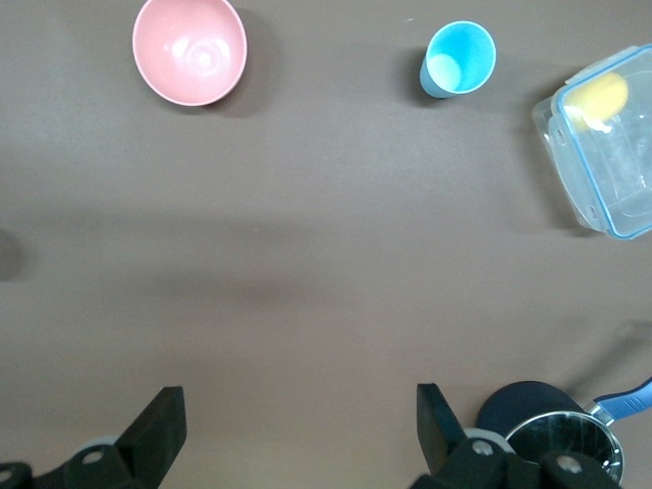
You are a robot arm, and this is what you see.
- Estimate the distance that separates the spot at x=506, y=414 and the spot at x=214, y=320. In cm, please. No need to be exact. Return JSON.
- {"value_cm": 43}
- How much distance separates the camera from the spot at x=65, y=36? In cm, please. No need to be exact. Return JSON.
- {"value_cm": 51}
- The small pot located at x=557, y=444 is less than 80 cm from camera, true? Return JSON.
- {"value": true}
